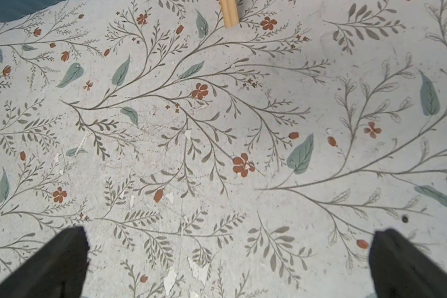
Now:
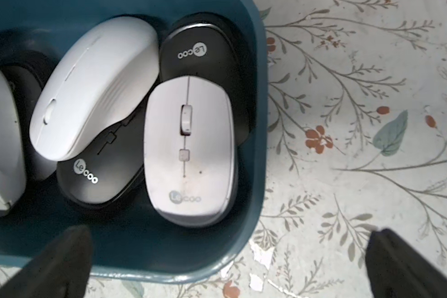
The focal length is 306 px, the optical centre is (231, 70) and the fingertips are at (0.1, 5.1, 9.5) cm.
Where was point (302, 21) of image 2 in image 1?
[228, 69]
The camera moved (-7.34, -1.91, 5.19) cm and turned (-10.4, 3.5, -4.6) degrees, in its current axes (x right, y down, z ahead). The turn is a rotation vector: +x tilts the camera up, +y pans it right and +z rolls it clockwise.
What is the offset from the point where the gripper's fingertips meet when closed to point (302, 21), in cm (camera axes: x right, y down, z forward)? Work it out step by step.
In image 1: (228, 69)
Lens distortion: small
Corrected for the turn = (228, 69) rotated by (10.4, -3.5, 4.6) degrees = (211, 12)
Shift in x = 211 - 302 = -91 px
Pixels from centre = 211 - 231 = -20 px
Depth = (focal length * move right - pixels from centre * move ahead) / shift = (306 * (-7.34) - (-20) * 5.19) / (-91) = (-2246.04 - (-103.8)) / (-91) = -2142.24 / (-91) = 23.5 cm
Right of the camera ≈ 5.5 cm
Down from the camera ≈ -3.5 cm
From the fingertips = (right, down, depth) - fingertips = (5.5, -3.5, 23.5) - (0.1, 5.1, 9.5) = (5.4, -8.6, 14.0) cm
Between the fingers? no
